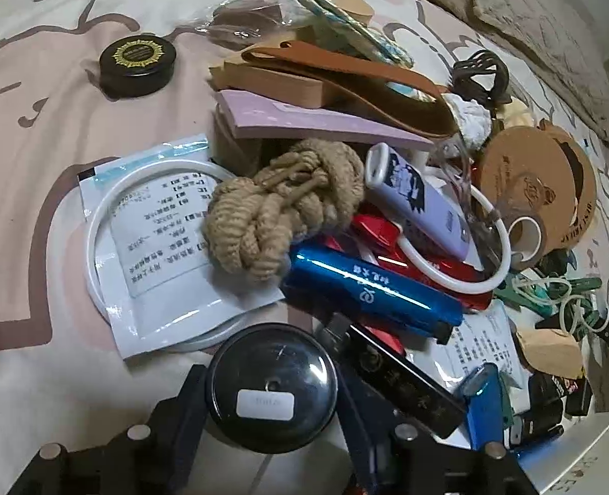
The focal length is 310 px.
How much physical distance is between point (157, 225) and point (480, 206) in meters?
0.182

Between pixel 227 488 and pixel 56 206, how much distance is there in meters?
0.147

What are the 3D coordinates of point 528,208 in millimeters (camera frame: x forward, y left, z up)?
(183, -163, 35)

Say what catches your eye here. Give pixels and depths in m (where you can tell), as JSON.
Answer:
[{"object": "blue tube", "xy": [368, 291], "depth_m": 0.123}, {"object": "white label", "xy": [271, 394], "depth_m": 0.098}, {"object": "rope knot", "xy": [283, 213]}, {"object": "white container", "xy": [601, 473]}, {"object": "white ring", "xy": [151, 255]}]

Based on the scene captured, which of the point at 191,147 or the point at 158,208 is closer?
the point at 158,208

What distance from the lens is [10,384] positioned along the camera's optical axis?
0.074 meters

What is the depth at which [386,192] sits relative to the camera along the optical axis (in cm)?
12.2

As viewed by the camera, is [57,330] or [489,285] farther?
[489,285]

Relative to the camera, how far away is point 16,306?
88 mm

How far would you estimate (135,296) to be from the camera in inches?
4.15

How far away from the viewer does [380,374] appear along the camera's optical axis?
0.120 m

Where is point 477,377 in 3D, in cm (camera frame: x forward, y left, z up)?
(12.3, -8.5, -5.8)

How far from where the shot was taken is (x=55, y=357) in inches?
3.52

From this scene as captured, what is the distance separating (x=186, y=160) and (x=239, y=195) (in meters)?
0.047

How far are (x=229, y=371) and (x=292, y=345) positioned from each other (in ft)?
0.081

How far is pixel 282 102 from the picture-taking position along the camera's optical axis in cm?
14.6

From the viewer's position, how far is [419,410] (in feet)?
0.379

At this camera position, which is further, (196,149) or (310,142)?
(196,149)
